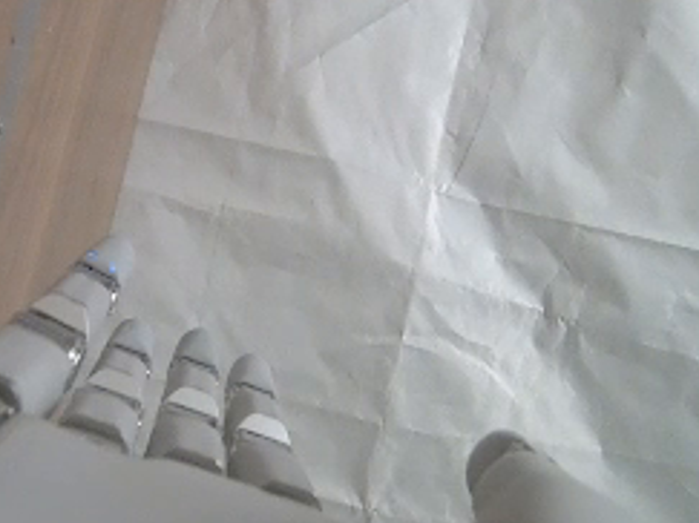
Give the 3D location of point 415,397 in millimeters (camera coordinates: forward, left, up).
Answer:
(529, -49, -104)

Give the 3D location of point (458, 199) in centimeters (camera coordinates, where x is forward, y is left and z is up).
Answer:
(54.8, -8.2, 4.4)

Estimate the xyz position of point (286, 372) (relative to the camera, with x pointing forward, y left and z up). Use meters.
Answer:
(0.515, 0.055, -0.084)

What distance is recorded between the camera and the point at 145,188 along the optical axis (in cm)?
50.8

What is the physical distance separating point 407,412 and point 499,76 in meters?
0.26

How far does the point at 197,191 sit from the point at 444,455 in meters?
0.28

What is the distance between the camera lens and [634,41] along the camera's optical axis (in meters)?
0.56

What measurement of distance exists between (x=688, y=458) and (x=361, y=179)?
33.6 centimetres

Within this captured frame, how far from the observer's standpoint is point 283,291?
1.700 feet

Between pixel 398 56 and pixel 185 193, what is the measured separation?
202 mm

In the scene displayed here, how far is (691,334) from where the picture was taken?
0.56 metres

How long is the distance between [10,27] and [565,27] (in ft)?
1.48

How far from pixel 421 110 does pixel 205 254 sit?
0.21 meters

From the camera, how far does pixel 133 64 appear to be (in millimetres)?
461

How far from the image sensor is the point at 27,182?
0.29 m

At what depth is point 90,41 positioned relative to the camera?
1.129 ft

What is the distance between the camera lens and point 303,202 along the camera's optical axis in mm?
524

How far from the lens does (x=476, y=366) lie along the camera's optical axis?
1.774ft
